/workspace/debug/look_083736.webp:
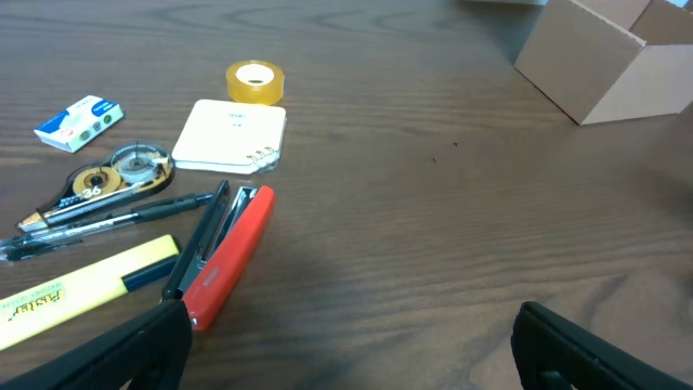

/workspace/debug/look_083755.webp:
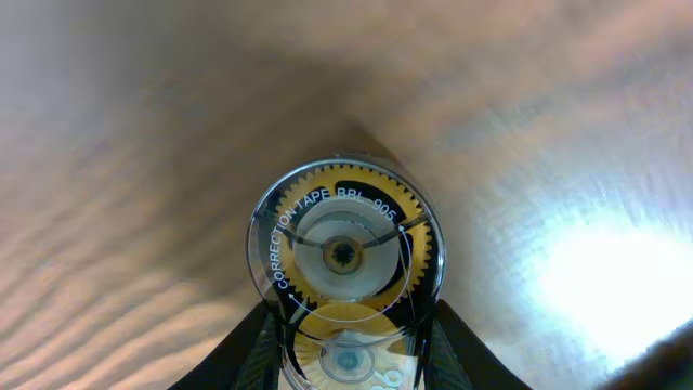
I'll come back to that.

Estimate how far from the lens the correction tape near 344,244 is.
8.6 centimeters
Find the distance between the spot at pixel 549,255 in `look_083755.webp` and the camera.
9.7 centimeters
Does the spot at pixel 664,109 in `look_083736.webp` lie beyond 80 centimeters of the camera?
no
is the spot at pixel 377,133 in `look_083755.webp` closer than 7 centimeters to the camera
no
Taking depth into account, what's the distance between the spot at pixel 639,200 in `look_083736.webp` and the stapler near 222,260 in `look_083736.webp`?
39.0 centimeters
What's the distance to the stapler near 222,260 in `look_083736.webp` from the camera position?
20.9 centimeters
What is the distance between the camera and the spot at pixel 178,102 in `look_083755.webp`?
10.9 centimeters
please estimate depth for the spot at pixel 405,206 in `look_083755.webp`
8.6 centimeters
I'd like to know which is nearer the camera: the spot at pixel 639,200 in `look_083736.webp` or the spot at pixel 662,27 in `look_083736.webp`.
the spot at pixel 639,200 in `look_083736.webp`
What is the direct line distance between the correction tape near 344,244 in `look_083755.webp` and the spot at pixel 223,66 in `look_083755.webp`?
6.4 centimeters
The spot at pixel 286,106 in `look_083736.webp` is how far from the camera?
35.0 centimeters
